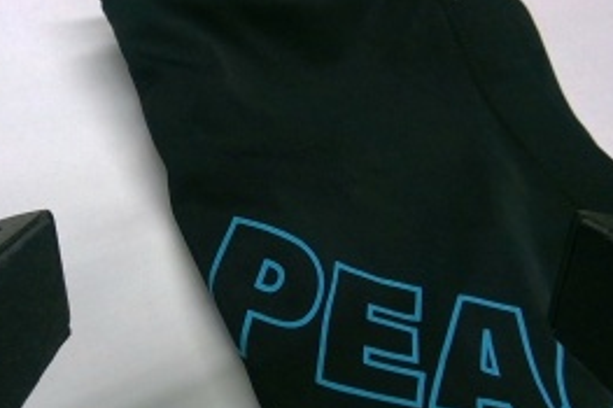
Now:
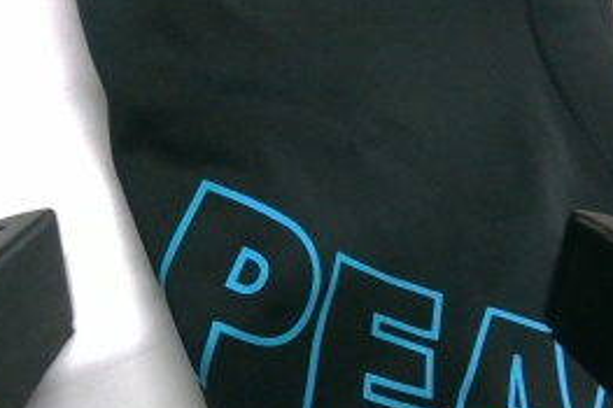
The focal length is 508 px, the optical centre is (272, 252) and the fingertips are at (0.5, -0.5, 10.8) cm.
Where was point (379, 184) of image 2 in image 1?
[364, 211]
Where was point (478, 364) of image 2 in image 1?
[454, 337]
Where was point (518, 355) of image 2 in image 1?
[487, 329]
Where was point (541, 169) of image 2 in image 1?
[497, 190]
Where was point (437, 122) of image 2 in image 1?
[407, 164]
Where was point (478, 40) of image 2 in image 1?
[436, 102]
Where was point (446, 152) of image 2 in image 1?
[417, 185]
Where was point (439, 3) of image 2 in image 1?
[401, 79]
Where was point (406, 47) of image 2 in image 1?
[378, 114]
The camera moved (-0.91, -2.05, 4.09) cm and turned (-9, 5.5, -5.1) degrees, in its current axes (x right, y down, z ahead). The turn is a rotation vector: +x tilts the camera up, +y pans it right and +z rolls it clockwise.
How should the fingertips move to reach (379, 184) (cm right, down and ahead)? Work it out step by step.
Match in image 1: (364, 211)
Lens distortion: small
Corrected for the turn = (364, 211) rotated by (9, -5.5, 5.1) degrees = (323, 136)
Disparity in x = 323 − 379 = -56 px
Pixels from centre = 323 − 272 = 51 px
Depth = (focal length × move right − pixels from centre × move ahead) ÷ disparity = (508 × (-0.91) − 51 × 4.09) ÷ (-56) = (-462.28 − 208.59) ÷ (-56) = -670.87 ÷ (-56) = 12.0 cm
Right of the camera = (x − centre x) × depth ÷ focal length = (379 − 272) × 12.0 ÷ 508 = 2.5 cm
Down from the camera = (y − centre y) × depth ÷ focal length = (184 − 252) × 12.0 ÷ 508 = -1.6 cm
From the fingertips = (right, down, depth) − fingertips = (2.5, -1.6, 12.0) − (0.5, -0.5, 10.8) = (2.0, -1.1, 1.2) cm
Between the fingers? no
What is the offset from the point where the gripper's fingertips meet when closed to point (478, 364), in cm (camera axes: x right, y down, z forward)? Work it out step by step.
Match in image 1: (454, 337)
Lens distortion: small
Corrected for the turn = (454, 337) rotated by (9, -5.5, 5.1) degrees = (394, 268)
Disparity in y = 268 − 364 = -96 px
Pixels from centre = 268 − 252 = 16 px
Depth = (focal length × move down − pixels from centre × move ahead) ÷ disparity = (508 × (-2.05) − 16 × 4.09) ÷ (-96) = (-1041.4 − 65.44) ÷ (-96) = -1106.84 ÷ (-96) = 11.5 cm
Right of the camera = (x − centre x) × depth ÷ focal length = (478 − 272) × 11.5 ÷ 508 = 4.7 cm
Down from the camera = (y − centre y) × depth ÷ focal length = (364 − 252) × 11.5 ÷ 508 = 2.5 cm
From the fingertips = (right, down, depth) − fingertips = (4.7, 2.5, 11.5) − (0.5, -0.5, 10.8) = (4.2, 3.0, 0.7) cm
Between the fingers? no
